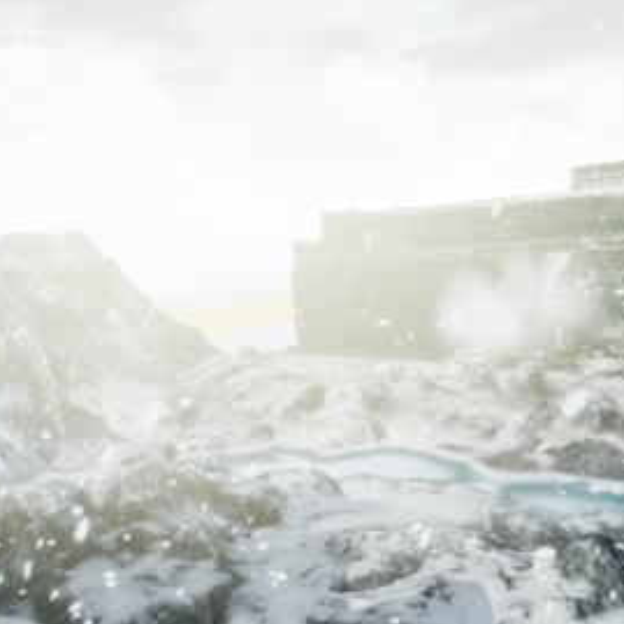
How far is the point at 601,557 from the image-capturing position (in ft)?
32.8

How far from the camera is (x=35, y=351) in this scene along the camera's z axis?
20355 millimetres

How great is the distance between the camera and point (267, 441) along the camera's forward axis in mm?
17870

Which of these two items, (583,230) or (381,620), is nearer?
(381,620)

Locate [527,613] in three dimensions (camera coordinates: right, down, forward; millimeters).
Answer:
(2253, 3240, 9338)

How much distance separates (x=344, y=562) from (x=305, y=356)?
1498cm

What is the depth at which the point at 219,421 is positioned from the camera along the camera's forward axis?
19522mm

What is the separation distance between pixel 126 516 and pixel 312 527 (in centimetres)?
296

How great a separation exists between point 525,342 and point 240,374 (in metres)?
8.05

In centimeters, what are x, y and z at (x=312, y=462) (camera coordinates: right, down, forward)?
(-17, 313, 1684)

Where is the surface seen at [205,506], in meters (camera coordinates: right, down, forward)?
(-1.79, 3.01, 12.20)

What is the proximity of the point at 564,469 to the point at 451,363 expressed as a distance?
24.0 feet

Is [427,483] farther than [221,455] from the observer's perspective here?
No

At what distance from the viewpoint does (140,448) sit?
54.7ft

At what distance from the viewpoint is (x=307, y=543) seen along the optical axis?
1135 centimetres

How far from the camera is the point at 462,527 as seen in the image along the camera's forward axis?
1125 centimetres

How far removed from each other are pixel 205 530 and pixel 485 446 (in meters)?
7.25

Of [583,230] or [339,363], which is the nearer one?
[339,363]

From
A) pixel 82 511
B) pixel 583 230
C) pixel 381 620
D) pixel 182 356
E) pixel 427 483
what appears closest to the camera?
pixel 381 620

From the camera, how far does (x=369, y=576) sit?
10032 millimetres

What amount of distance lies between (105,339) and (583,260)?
1718 centimetres

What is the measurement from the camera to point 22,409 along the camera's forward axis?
58.9 feet

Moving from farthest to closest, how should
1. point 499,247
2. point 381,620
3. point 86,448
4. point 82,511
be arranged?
point 499,247 > point 86,448 > point 82,511 > point 381,620
